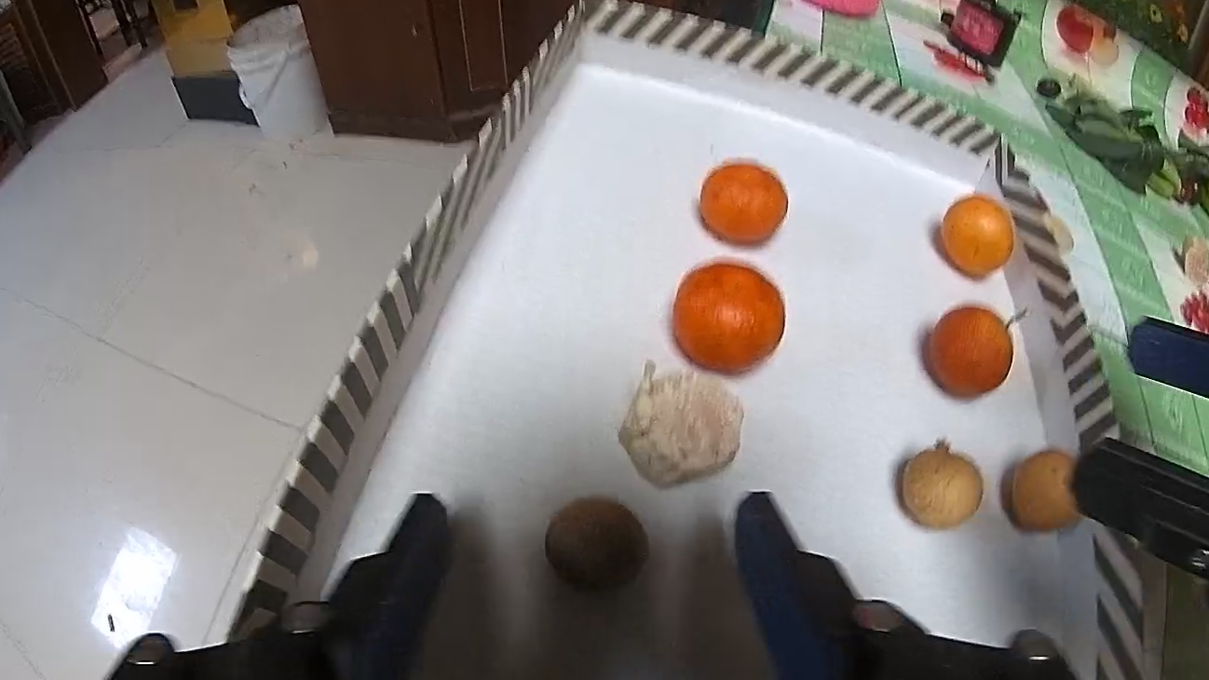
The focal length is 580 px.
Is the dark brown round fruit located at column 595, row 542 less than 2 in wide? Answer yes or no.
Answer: yes
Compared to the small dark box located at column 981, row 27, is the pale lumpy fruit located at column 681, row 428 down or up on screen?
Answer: down
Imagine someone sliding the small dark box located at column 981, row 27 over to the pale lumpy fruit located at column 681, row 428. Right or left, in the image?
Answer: left
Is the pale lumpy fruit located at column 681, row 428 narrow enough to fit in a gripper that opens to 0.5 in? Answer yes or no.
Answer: no
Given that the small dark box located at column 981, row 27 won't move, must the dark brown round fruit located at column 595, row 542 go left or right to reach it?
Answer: right
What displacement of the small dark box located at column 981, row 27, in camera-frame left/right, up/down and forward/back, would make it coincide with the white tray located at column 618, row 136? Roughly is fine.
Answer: left 12 in / down 7 in / back 4 in
